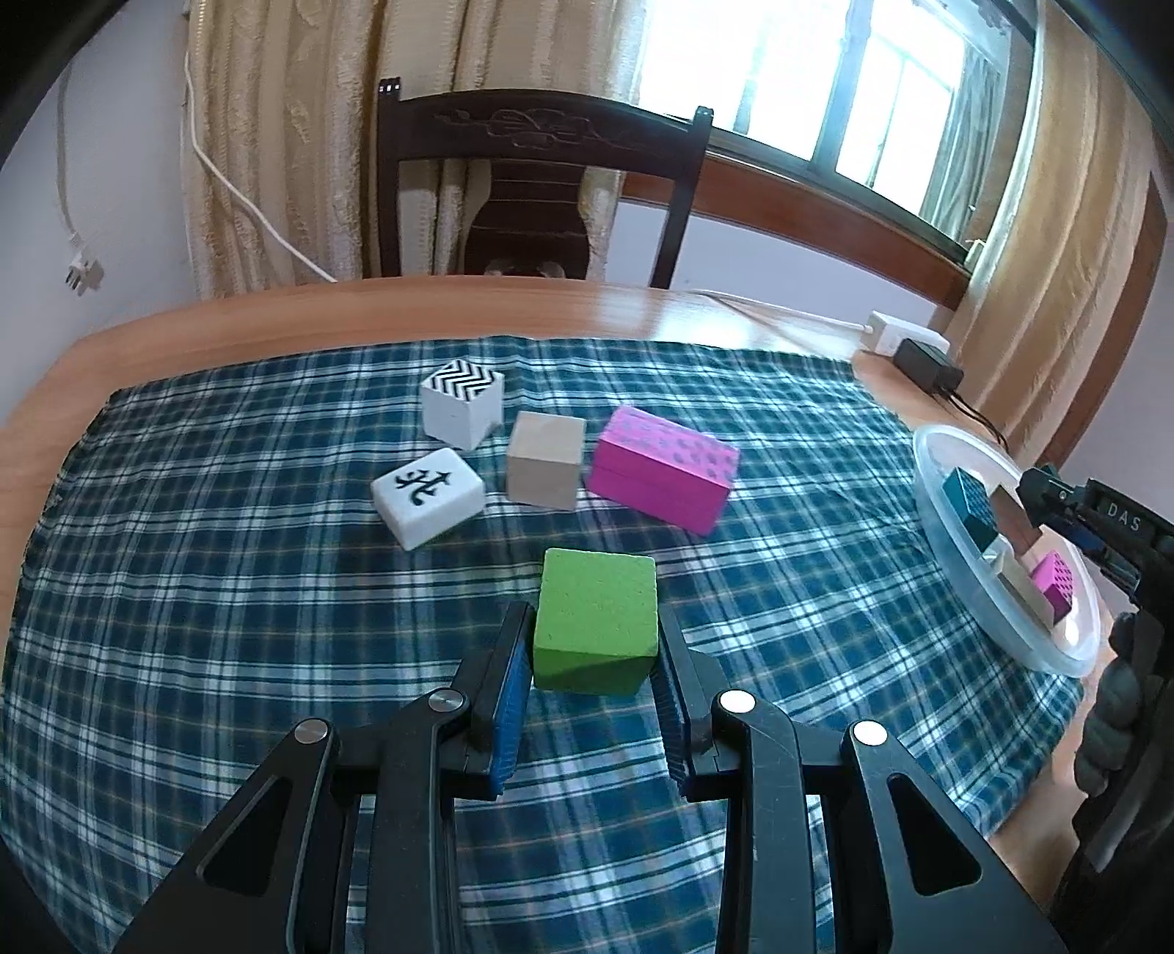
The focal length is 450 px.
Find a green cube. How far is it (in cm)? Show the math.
Pixel: (596, 601)
Endpoints: (590, 693), (604, 553)
Size in pixels = √((604 - 590)² + (693 - 553)²) = 141 px
Real size ≈ 3.7 cm
Depth = focal length · real size / size in pixels = 450 · 3.7 / 141 = 11.8 cm
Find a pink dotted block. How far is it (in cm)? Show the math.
Pixel: (654, 465)
Endpoints: (598, 444), (728, 494)
Size in pixels = √((728 - 598)² + (494 - 444)²) = 139 px
Real size ≈ 5.8 cm
Depth = focal length · real size / size in pixels = 450 · 5.8 / 139 = 18.8 cm
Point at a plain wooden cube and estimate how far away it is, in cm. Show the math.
Pixel: (544, 459)
Endpoints: (538, 505), (549, 414)
Size in pixels = √((549 - 538)² + (505 - 414)²) = 92 px
Real size ≈ 3.9 cm
Depth = focal length · real size / size in pixels = 450 · 3.9 / 92 = 19.1 cm
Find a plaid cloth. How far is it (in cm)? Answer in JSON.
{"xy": [218, 588], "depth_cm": 13.6}
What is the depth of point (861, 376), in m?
0.393
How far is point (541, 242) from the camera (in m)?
0.501
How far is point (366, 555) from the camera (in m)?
0.164
